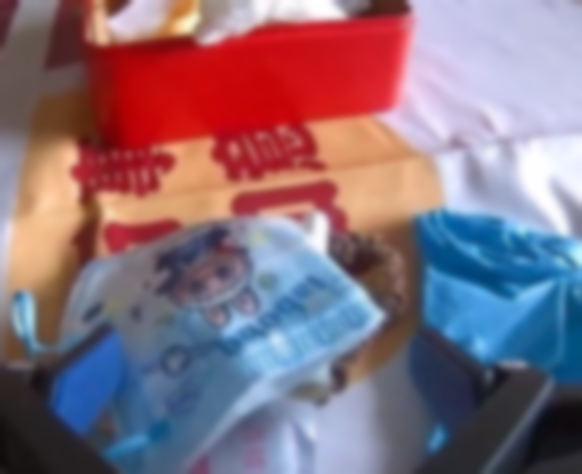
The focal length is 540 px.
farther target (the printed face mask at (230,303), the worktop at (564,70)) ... worktop
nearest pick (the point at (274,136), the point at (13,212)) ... point at (13,212)
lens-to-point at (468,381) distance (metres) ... 0.107
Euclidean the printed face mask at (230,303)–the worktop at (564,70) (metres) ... 0.349
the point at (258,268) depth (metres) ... 0.175
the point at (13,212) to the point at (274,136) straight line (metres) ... 0.144
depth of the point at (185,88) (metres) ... 0.262
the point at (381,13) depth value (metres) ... 0.308
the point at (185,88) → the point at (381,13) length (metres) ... 0.134
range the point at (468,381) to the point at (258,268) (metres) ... 0.085
